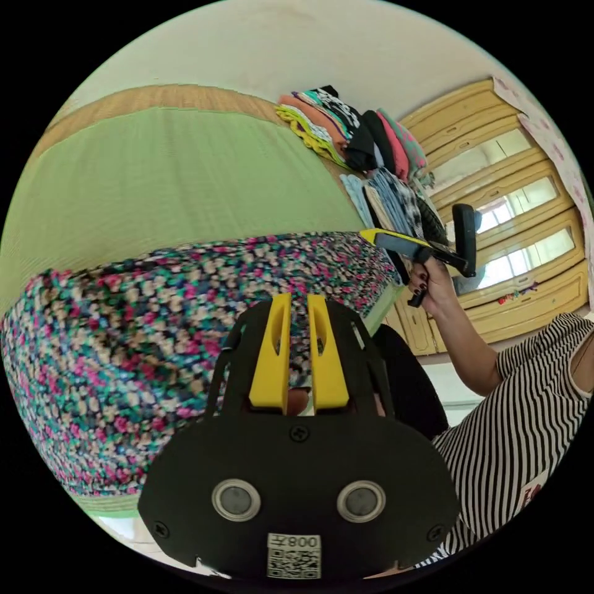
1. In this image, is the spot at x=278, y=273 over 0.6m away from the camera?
no
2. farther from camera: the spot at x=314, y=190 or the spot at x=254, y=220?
spot at x=314, y=190
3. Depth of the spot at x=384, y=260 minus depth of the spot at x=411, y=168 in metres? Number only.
-0.203
